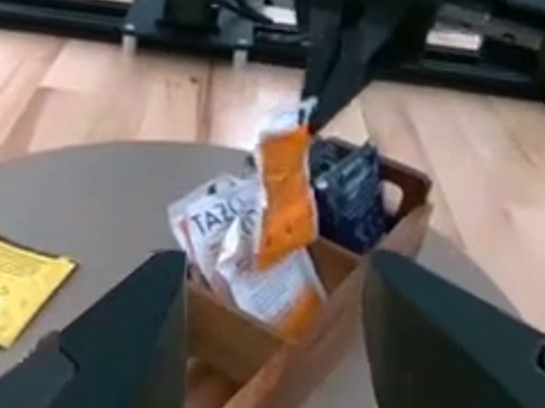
Prompt: I need the actual distance from the white sachet at x=224, y=226 to pixel x=491, y=169, not the on-screen one.
[a] 22.1in
[b] 38.0in
[c] 12.8in
Response: [c] 12.8in

Prompt: Under 20in from the camera, the white sachet at x=224, y=226?
[a] No
[b] Yes
Response: [b] Yes

Prompt: Need to know the nearer one: pixel x=85, y=226 or pixel x=334, y=336.
[a] pixel x=334, y=336
[b] pixel x=85, y=226
Response: [a] pixel x=334, y=336

Prompt: From the camera's viewpoint, is pixel x=199, y=258 closer in than pixel x=491, y=169?
[a] Yes
[b] No
Response: [a] Yes

Prompt: Give an estimate of the distance between pixel x=420, y=406 and pixel x=85, y=226.
[a] 10.1in
[b] 15.1in
Response: [b] 15.1in

